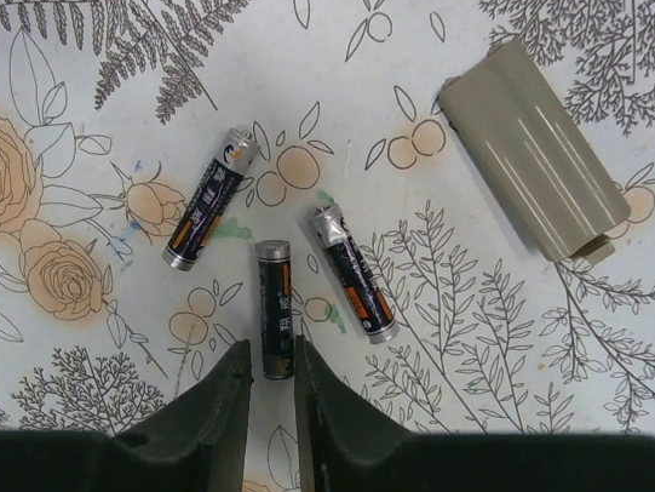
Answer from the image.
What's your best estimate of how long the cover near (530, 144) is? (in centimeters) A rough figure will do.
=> 6 cm
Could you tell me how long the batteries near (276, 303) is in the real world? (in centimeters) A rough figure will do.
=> 4 cm
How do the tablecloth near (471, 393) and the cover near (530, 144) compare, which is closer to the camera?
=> the cover
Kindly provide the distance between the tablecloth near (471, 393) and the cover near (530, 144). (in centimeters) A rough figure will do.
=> 8 cm
